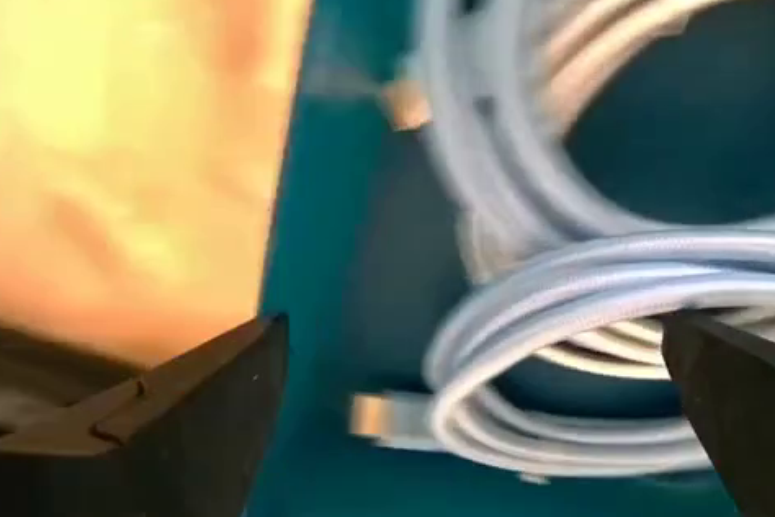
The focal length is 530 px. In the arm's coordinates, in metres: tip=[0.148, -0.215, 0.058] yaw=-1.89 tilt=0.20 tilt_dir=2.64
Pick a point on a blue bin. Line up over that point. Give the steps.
Blue bin: pixel (752, 102)
Where the gripper would land: (467, 218)
Gap right in the image ≈ 0.071 m
Gap up in the image ≈ 0.033 m
Image right, in the arm's axes = (cos(yaw), sin(yaw)) = (cos(-1.89), sin(-1.89)) = (-0.314, -0.949)
Image up, in the arm's axes = (-sin(yaw), cos(yaw)) = (0.949, -0.314)
Move = gap right * image right + gap up * image up = 0.071 * (-0.314, -0.949) + 0.033 * (0.949, -0.314) = (0.009, -0.078) m
Goal = tip + move = (0.148, -0.215) + (0.009, -0.078) = (0.157, -0.293) m
Distance to move = sqrt(0.009^2 + (-0.078)^2) = 0.079 m
Lined up already (within 0.02 m)? 0.079 >= 0.02, so no
